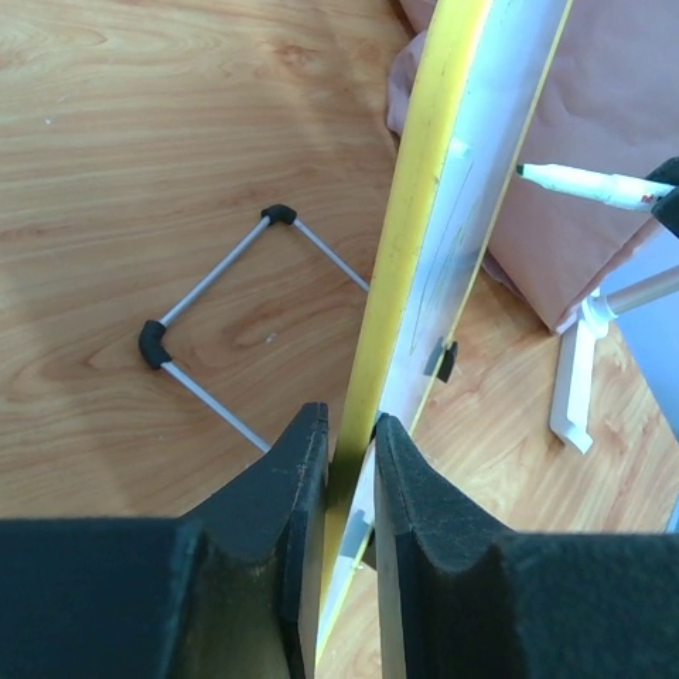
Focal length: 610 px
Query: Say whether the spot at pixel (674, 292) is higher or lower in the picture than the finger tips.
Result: Higher.
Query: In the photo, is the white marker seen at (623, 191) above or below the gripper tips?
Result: Above.
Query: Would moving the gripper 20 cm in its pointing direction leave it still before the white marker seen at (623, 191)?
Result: No.
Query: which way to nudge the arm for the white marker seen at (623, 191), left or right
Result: right
